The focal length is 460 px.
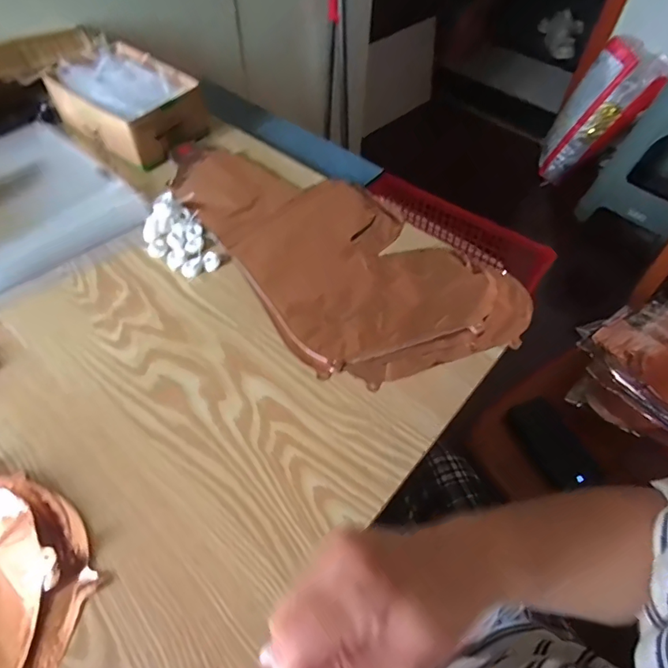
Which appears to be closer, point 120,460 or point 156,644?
point 156,644

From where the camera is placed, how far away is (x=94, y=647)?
316 mm

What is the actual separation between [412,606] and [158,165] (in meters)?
0.615

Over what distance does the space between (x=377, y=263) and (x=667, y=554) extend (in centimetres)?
35.9

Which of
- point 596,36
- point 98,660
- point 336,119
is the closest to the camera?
point 98,660

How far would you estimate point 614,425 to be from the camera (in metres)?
0.728

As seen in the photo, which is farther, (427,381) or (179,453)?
(427,381)

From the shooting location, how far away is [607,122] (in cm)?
173.0

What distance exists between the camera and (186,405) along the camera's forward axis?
0.422 metres

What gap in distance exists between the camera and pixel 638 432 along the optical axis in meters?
0.702

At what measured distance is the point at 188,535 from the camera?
357 mm

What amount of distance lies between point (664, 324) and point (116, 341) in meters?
0.860

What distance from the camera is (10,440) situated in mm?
401

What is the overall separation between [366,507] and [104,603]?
0.202 metres

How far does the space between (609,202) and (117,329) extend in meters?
1.874

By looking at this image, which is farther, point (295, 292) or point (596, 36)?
point (596, 36)

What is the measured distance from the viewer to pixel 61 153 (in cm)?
60.9

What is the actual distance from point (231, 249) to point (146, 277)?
0.099m

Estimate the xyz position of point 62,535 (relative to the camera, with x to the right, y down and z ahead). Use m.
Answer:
(-0.208, 0.155, 0.352)

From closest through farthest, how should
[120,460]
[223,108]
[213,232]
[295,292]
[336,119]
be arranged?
[120,460]
[295,292]
[213,232]
[223,108]
[336,119]

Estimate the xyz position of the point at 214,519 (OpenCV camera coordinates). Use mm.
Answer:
(-95, 147, 364)

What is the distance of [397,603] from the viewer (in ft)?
0.664

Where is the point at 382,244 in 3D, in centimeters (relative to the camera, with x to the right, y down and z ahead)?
(5.8, -10.6, 54.3)
